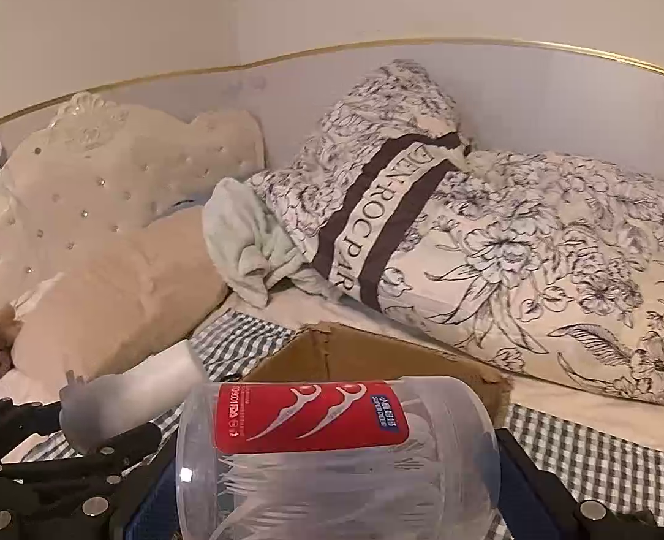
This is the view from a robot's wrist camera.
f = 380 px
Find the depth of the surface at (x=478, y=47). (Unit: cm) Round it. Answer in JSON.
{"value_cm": 100}

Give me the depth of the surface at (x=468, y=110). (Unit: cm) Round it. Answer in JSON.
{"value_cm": 111}

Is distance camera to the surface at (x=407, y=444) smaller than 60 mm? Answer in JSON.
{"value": false}

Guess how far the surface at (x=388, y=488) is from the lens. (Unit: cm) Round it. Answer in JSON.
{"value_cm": 8}

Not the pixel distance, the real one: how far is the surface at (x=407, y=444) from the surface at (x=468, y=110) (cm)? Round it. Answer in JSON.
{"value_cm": 125}

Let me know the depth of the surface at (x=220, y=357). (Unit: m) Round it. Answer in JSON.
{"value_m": 0.60}

